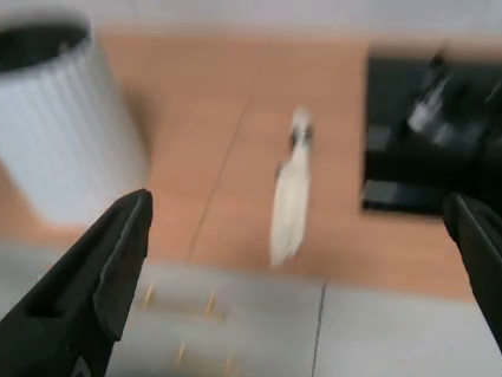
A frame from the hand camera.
Q1. In terms of depth, which comes first from the camera: the holder or the knife?
A1. The holder

Q2. Determine the physical width of the knife.
A2. Roughly 4.4 centimetres

Q3. Kindly provide the distance between the holder and the knife.
A3. Roughly 27.8 centimetres

